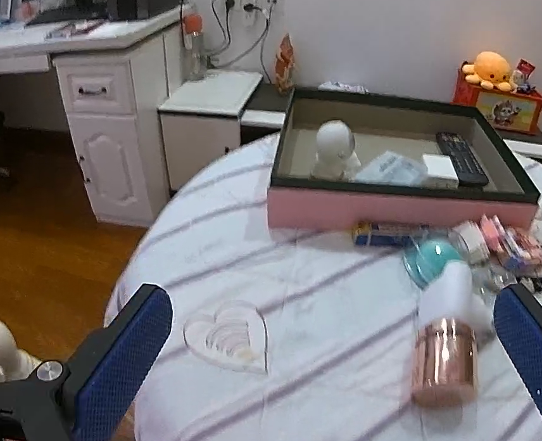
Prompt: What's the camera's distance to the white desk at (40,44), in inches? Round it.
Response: It's roughly 41 inches from the lens.

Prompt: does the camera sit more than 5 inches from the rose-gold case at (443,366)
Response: Yes.

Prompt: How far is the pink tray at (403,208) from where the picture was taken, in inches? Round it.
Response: Somewhere near 14 inches.

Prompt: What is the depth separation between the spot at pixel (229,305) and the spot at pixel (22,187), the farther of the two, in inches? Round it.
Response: The spot at pixel (22,187) is 53 inches farther back.

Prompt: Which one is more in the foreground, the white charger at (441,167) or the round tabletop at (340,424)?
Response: The round tabletop, it seems.

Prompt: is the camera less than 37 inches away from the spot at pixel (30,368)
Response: Yes.

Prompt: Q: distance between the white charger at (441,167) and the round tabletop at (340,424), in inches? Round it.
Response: Looks like 13 inches.

